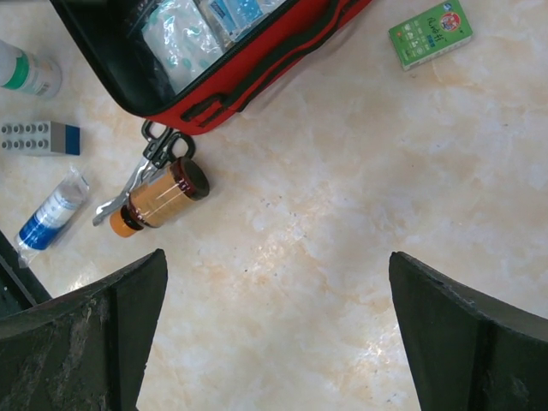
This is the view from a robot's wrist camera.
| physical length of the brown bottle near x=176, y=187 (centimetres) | 10.4 |
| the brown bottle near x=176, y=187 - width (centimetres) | 4.0 |
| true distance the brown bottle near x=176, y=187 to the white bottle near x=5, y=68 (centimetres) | 21.1 |
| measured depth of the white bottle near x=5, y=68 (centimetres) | 35.5 |
